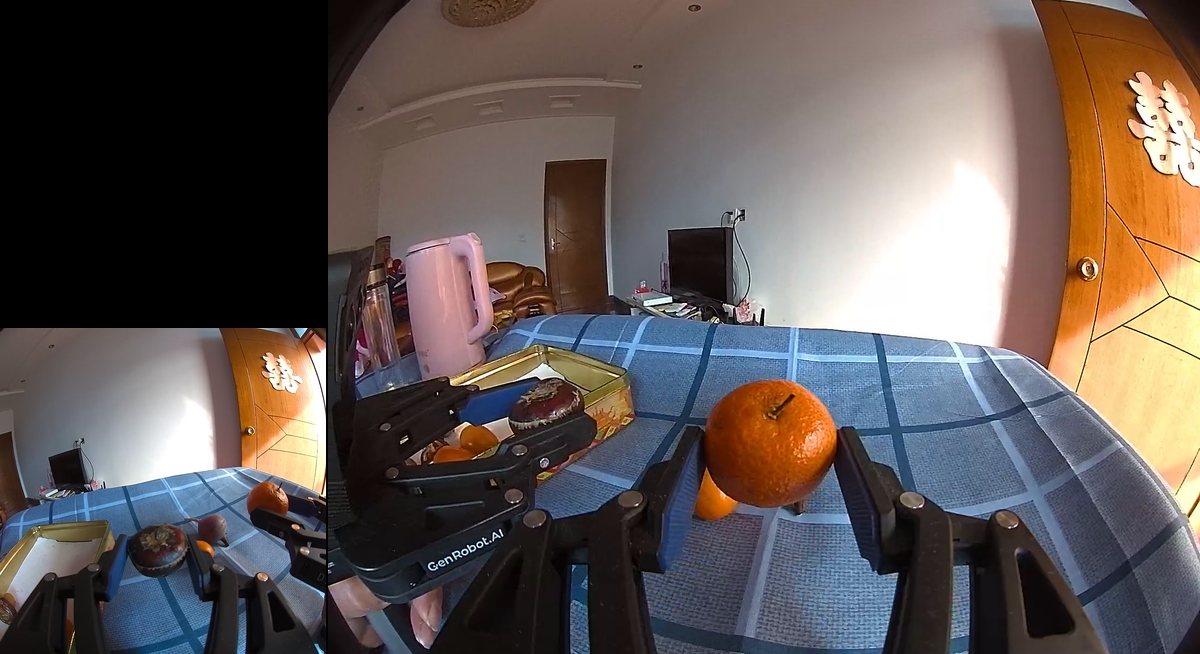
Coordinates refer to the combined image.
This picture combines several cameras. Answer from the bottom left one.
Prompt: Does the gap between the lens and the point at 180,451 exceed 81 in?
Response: Nope.

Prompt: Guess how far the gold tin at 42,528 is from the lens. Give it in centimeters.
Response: 24.6 cm.

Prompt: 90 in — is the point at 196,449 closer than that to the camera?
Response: Yep.

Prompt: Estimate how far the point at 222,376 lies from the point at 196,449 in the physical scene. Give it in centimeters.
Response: 67.7 cm.

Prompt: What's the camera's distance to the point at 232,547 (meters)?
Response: 0.225 m.

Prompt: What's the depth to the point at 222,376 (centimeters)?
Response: 88.7 cm.

